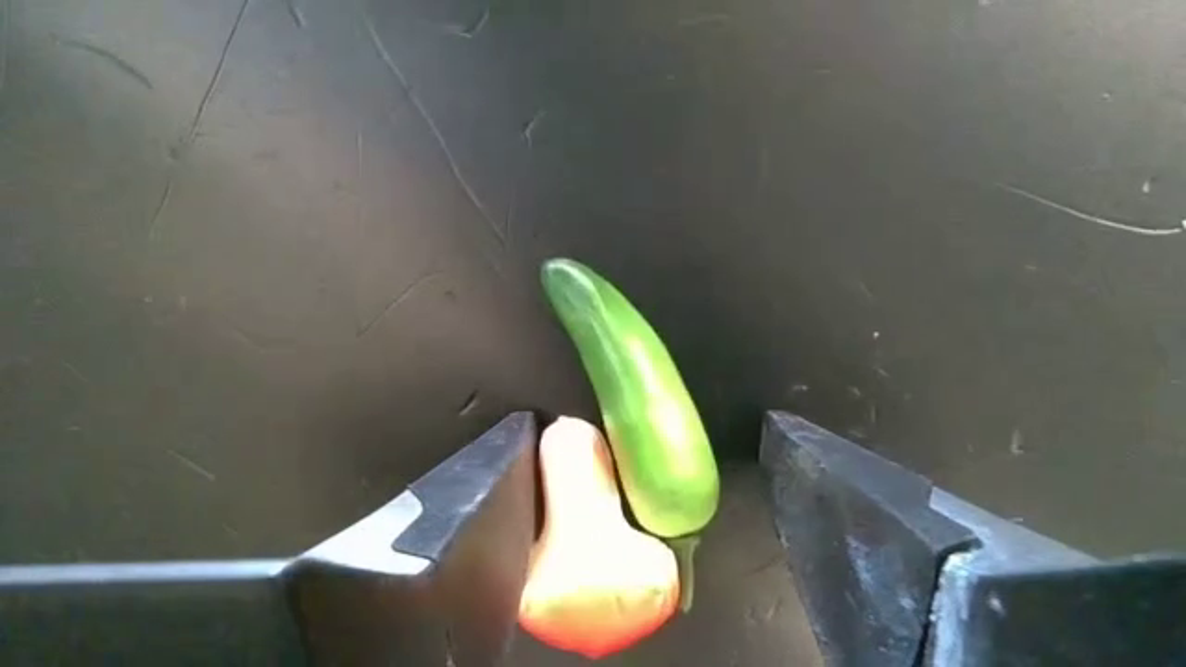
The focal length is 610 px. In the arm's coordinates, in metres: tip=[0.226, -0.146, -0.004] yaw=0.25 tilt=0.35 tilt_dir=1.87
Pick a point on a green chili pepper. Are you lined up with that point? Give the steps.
Green chili pepper: at (630, 393)
Going straight down, the gripper lands at: (659, 439)
Offset right in the image ≈ -0.006 m
Offset up in the image ≈ 0.009 m
Image right, in the arm's axes = (cos(yaw), sin(yaw)) = (cos(0.25), sin(0.25)) = (0.969, 0.247)
Image up, in the arm's axes = (-sin(yaw), cos(yaw)) = (-0.247, 0.969)
Move = offset right × image right + offset up × image up = -0.006 × (0.969, 0.247) + 0.009 × (-0.247, 0.969) = (-0.008, 0.007) m
Target = tip + move = (0.226, -0.146) + (-0.008, 0.007) = (0.218, -0.139) m
Length of the move = √((-0.008)² + 0.007²) = 0.011 m
Lined up (within 0.02 m)? 0.011 < 0.02, so yes
